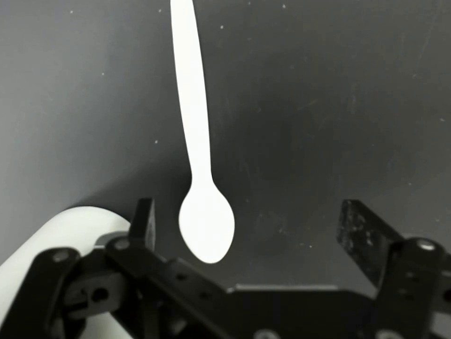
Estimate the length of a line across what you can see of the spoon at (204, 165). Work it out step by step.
Real span ≈ 12.7 cm
Edges: (199, 39), (208, 263)
Span in the image = sqrt((208 - 199)^2 + (263 - 39)^2) = 224 px
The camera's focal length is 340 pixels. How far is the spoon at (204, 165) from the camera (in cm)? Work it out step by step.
Distance from the camera = focal length * real span / span in the image = 340 * 12.7 / 224 = 19.3 cm
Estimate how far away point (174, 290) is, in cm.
8.6
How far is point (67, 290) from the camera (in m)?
0.10
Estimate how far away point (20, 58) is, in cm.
17.5
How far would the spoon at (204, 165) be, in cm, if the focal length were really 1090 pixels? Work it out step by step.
Distance from the camera = focal length * real span / span in the image = 1090 * 12.7 / 224 = 61.8 cm
